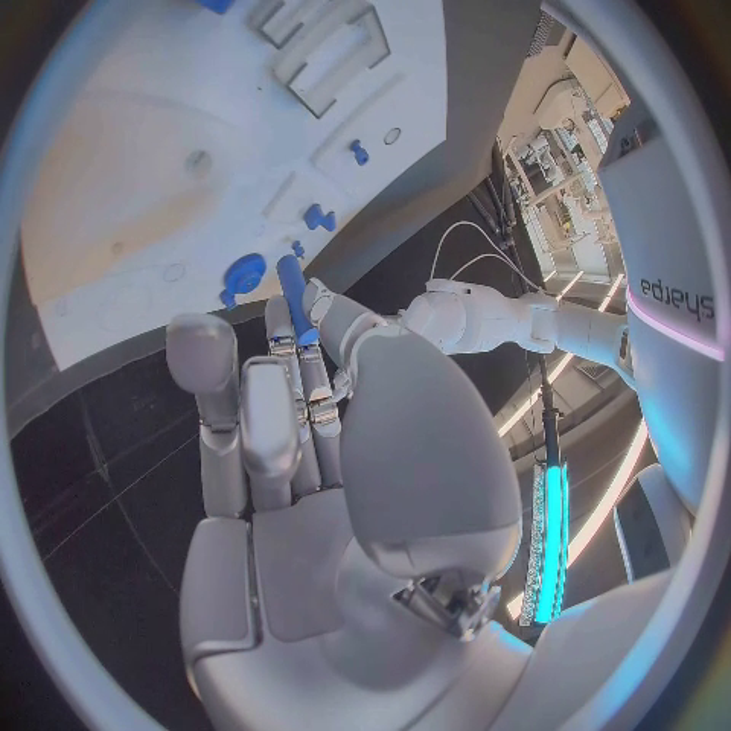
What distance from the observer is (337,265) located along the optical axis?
50.6 cm

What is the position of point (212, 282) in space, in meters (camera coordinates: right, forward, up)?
(-0.186, 0.217, 0.084)

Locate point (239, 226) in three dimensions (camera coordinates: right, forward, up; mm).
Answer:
(-123, 176, 116)

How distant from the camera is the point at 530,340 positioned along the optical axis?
37.2 centimetres

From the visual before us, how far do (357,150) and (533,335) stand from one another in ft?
1.54

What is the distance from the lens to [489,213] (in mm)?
566

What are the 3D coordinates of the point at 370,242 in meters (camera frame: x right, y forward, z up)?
(0.033, 0.500, 0.254)

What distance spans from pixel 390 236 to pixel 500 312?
351 mm

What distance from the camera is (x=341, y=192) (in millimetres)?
233

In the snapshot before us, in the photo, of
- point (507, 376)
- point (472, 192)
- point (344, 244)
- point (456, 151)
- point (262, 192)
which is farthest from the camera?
point (507, 376)

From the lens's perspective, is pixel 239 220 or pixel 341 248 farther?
pixel 341 248

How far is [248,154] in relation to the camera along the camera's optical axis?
0.11 meters

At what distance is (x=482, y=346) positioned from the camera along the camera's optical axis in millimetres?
341

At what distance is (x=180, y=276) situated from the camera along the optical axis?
0.537 feet

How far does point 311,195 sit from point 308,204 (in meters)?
0.01

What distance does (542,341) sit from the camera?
364 mm

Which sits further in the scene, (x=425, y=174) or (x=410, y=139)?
(x=425, y=174)

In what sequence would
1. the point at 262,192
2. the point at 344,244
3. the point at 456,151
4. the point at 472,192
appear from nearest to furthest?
the point at 262,192 < the point at 456,151 < the point at 344,244 < the point at 472,192

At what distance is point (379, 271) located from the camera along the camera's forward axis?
75.7cm

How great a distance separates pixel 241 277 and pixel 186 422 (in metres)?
0.64

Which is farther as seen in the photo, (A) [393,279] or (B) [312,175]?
(A) [393,279]

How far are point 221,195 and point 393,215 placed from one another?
383 millimetres

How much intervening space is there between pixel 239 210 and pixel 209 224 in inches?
1.23
